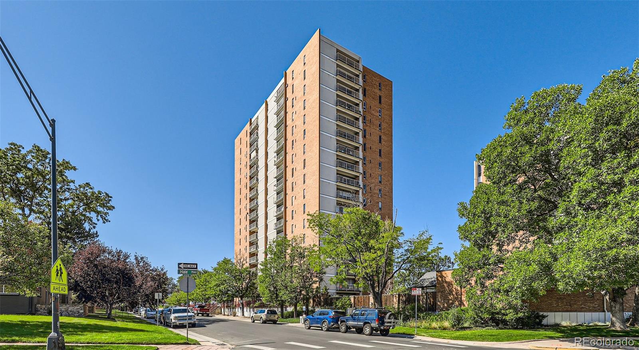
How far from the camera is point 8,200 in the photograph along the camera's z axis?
35.7 m

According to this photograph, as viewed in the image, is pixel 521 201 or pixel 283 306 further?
pixel 283 306

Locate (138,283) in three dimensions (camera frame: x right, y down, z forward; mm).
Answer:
(-20060, 12054, 48844)

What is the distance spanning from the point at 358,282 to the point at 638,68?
26.4 metres

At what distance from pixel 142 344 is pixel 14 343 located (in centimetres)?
476

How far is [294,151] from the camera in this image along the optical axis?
228 feet

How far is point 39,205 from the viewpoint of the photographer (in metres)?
45.7

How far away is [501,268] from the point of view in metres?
25.8

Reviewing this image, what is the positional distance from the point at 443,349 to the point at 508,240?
9.57m

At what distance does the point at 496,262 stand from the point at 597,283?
20.5ft

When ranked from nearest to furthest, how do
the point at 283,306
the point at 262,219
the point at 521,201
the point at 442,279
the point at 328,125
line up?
the point at 521,201 < the point at 442,279 < the point at 283,306 < the point at 328,125 < the point at 262,219

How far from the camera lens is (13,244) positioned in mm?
23250

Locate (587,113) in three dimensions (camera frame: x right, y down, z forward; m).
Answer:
(13.13, -3.00, 21.59)

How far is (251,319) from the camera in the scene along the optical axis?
156ft

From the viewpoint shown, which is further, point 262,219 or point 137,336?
point 262,219

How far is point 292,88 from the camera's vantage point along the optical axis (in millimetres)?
72375

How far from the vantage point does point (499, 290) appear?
24875mm

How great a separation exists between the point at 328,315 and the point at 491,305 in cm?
1220

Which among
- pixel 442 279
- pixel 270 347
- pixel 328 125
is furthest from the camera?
pixel 328 125

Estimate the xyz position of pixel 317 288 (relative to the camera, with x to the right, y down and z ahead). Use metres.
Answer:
(-0.20, 12.55, 48.72)

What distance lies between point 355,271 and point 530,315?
568 inches

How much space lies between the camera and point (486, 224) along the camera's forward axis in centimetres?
2614

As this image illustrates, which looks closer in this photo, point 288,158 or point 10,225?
point 10,225
